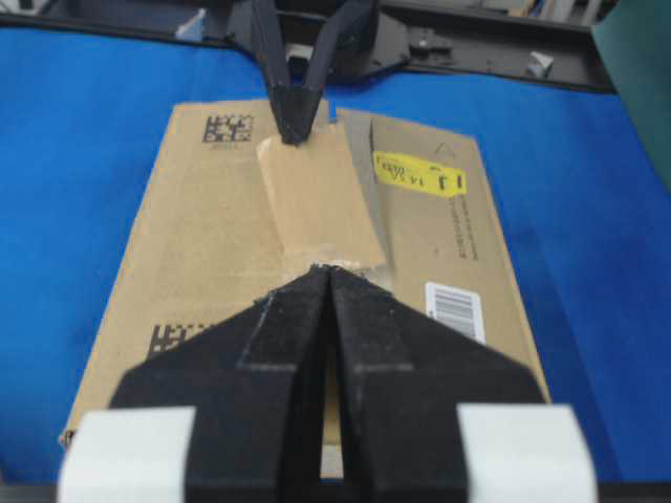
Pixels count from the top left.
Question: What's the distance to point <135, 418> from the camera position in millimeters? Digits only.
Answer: 84

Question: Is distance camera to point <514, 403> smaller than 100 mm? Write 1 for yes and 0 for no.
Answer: 1

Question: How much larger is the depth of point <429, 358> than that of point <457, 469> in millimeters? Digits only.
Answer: 22

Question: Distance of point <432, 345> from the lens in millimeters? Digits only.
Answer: 107

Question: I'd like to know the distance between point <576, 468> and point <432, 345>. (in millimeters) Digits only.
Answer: 32

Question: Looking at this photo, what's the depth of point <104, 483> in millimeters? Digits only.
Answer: 78

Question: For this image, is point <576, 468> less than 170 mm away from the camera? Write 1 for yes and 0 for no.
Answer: 1

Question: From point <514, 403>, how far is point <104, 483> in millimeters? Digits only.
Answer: 51

